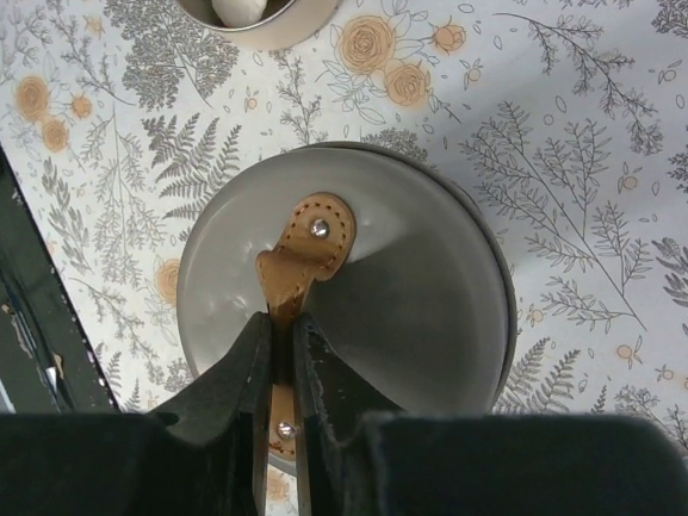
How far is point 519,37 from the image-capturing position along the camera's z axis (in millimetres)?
340

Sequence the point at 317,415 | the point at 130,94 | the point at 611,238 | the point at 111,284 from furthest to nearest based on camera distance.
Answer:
the point at 111,284
the point at 130,94
the point at 611,238
the point at 317,415

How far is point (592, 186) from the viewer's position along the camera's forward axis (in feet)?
1.122

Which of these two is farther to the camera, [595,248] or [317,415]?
[595,248]

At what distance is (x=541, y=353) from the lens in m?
0.363

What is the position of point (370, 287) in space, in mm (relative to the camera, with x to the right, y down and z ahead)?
(7, 8, 146)

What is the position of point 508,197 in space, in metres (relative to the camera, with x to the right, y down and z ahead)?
(0.107, -0.040, 0.354)

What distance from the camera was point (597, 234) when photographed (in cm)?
34.5

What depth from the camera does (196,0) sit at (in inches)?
13.25

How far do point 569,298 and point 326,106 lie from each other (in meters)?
0.211

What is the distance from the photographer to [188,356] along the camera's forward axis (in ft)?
0.552

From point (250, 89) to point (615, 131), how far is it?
24.7cm

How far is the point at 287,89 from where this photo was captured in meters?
0.379

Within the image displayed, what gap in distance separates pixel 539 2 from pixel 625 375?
9.58 inches

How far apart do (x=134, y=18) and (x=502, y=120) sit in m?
0.296

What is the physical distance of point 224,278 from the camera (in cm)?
15.9

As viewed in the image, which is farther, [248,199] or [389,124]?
[389,124]

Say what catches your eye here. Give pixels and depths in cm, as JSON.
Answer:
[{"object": "black base rail", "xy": [14, 278], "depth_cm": 46.5}]
